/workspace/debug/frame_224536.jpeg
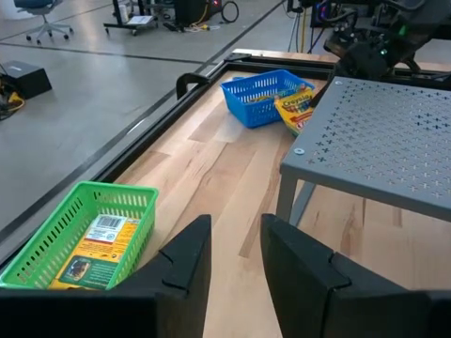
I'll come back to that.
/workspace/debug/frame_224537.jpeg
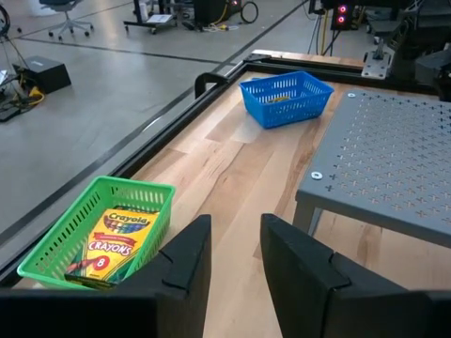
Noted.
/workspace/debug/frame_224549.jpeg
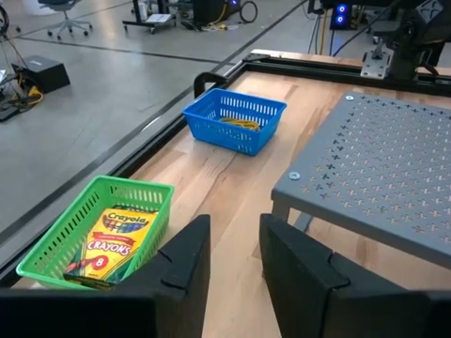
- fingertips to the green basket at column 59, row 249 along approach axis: 7.4 inches
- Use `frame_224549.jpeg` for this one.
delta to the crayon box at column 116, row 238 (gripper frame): 4.5 inches left, then 5.3 inches down, then 7.9 inches forward
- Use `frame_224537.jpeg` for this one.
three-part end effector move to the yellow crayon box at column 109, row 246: 4.8 inches left, then 5.5 inches down, then 7.6 inches forward
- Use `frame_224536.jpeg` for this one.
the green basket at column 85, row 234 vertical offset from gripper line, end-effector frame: 5.7 inches down
